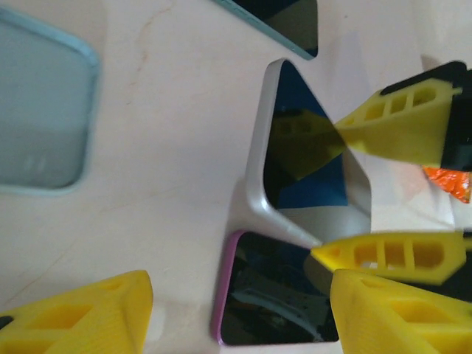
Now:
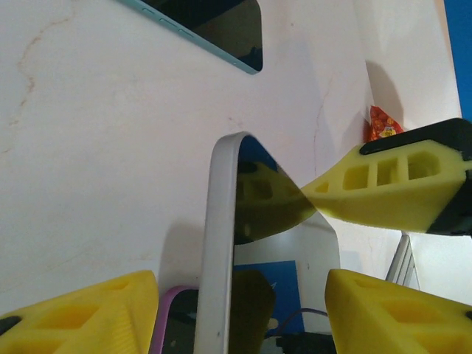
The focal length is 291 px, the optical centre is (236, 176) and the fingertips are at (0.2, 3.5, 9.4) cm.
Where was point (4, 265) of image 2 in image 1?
[126, 187]
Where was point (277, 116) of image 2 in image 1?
[329, 100]
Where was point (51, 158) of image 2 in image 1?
[155, 113]
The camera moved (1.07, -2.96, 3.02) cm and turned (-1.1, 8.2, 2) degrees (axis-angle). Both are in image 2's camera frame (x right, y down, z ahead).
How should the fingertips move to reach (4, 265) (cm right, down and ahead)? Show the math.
Match in image 1: (126, 187)
Lens distortion: small
Corrected for the turn = (126, 187) rotated by (1.1, -8.2, -2) degrees = (76, 187)
Disparity in y = 187 − 265 = -78 px
Pixels from centre = 187 − 176 = 11 px
Depth = (focal length × move down − pixels from centre × move ahead) / disparity = (291 × (-2.96) − 11 × 3.02) / (-78) = (-861.36 − 33.22) / (-78) = -894.58 / (-78) = 11.5 cm
Right of the camera ≈ -9.3 cm
Down from the camera ≈ 3.6 cm
Offset = (right, down, depth) − fingertips = (-9.3, 3.6, 11.5) − (0.2, 3.5, 9.4) = (-9.5, 0.1, 2.1) cm
If I closed now, would that point be between the fingertips? no
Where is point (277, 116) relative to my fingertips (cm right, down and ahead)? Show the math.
Match in image 1: (329, 100)
Lens distortion: small
Corrected for the turn = (329, 100) rotated by (1.1, -8.2, -2) degrees = (282, 94)
Disparity in y = 94 − 116 = -22 px
Pixels from centre = 94 − 176 = -82 px
Depth = (focal length × move down − pixels from centre × move ahead) / disparity = (291 × (-2.96) − (-82) × 3.02) / (-22) = (-861.36 − (-247.64)) / (-22) = -613.72 / (-22) = 27.9 cm
Right of the camera = (x − centre x) × depth / focal length = (277 − 236) × 27.9 / 291 = 3.9 cm
Down from the camera = (y − centre y) × depth / focal length = (116 − 176) × 27.9 / 291 = -5.8 cm
Offset = (right, down, depth) − fingertips = (3.9, -5.8, 27.9) − (0.2, 3.5, 9.4) = (3.7, -9.3, 18.5) cm
If I closed now, would that point be between the fingertips? no
